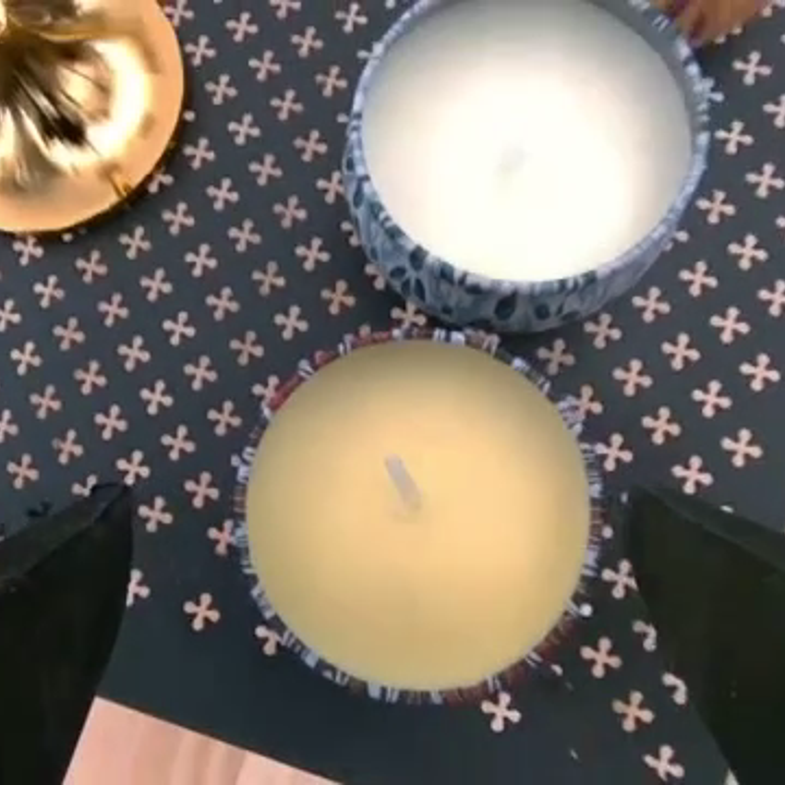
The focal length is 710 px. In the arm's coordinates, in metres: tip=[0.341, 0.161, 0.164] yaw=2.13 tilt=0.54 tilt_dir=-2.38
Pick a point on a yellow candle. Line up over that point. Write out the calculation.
Yellow candle: pixel (417, 513)
Where the gripper would land: (390, 522)
Error right in the picture ≈ 0.004 m
Error up in the picture ≈ 0.001 m
Picture right, in the arm's axes = (cos(yaw), sin(yaw)) = (cos(2.13), sin(2.13)) = (-0.531, 0.848)
Picture up, in the arm's axes = (-sin(yaw), cos(yaw)) = (-0.848, -0.531)
Move = error right × picture right + error up × picture up = 0.004 × (-0.531, 0.848) + 0.001 × (-0.848, -0.531) = (-0.003, 0.003) m
Goal = tip + move = (0.341, 0.161) + (-0.003, 0.003) = (0.338, 0.164) m
Distance to move = √((-0.003)² + 0.003²) = 0.004 m
Lined up before moving (within 0.02 m)? 0.004 < 0.02, so yes
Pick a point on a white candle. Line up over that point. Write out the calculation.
White candle: pixel (526, 131)
Where the gripper would land: (390, 522)
Error right in the picture ≈ 0.024 m
Error up in the picture ≈ 0.065 m
Picture right, in the arm's axes = (cos(yaw), sin(yaw)) = (cos(2.13), sin(2.13)) = (-0.531, 0.848)
Picture up, in the arm's axes = (-sin(yaw), cos(yaw)) = (-0.848, -0.531)
Move = error right × picture right + error up × picture up = 0.024 × (-0.531, 0.848) + 0.065 × (-0.848, -0.531) = (-0.068, -0.014) m
Goal = tip + move = (0.341, 0.161) + (-0.068, -0.014) = (0.273, 0.147) m
Distance to move = √((-0.068)² + (-0.014)²) = 0.069 m
Lined up before moving (within 0.02 m)? 0.069 ≥ 0.02, so no
